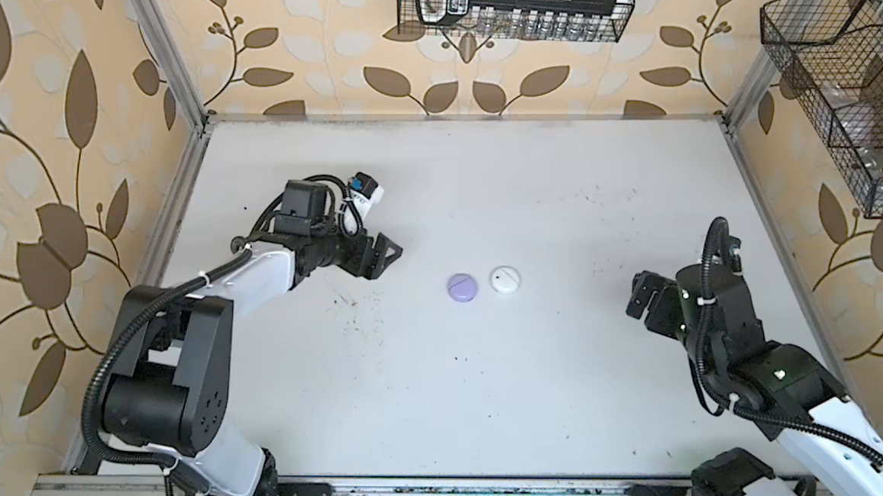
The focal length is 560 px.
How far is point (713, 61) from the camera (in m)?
1.145
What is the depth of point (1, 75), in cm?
71.7
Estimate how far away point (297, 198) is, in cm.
74.9
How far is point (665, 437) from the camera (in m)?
0.827
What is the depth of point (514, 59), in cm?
114.4
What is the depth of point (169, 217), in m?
1.121
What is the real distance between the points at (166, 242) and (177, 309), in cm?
62.1
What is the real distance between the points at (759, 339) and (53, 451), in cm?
95.4
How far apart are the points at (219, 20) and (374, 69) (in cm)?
31.3
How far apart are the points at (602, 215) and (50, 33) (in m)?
0.954
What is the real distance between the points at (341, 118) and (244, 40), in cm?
25.7
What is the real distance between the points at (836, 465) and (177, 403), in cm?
55.9
